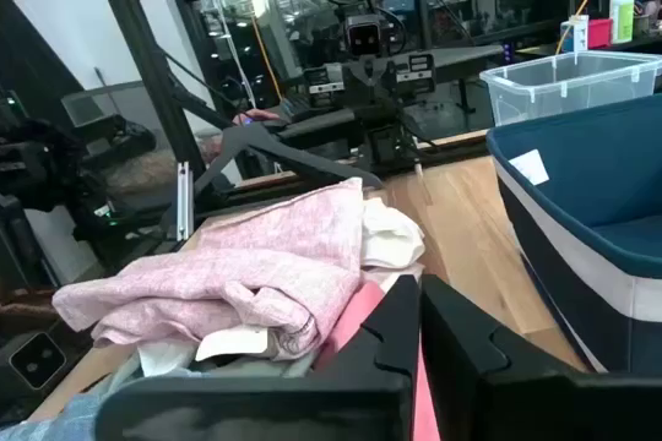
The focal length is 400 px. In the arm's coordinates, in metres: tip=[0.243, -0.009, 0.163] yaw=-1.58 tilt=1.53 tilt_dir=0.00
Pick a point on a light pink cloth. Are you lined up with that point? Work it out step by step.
Light pink cloth: at (270, 275)
Spot straight below the gripper: below the picture
Error right in the picture ≈ -0.129 m
Error up in the picture ≈ 0.193 m
Picture right, in the arm's axes = (cos(yaw), sin(yaw)) = (cos(-1.58), sin(-1.58)) = (-0.009, -1.000)
Picture up, in the arm's axes = (-sin(yaw), cos(yaw)) = (1.000, -0.009)
Move = error right × picture right + error up × picture up = -0.129 × (-0.009, -1.000) + 0.193 × (1.000, -0.009) = (0.194, 0.127) m
Target = tip + move = (0.243, -0.009) + (0.194, 0.127) = (0.437, 0.118) m
Length of the move = √(0.194² + 0.127²) = 0.232 m
Lined up (within 0.02 m)? 0.232 ≥ 0.02, so no
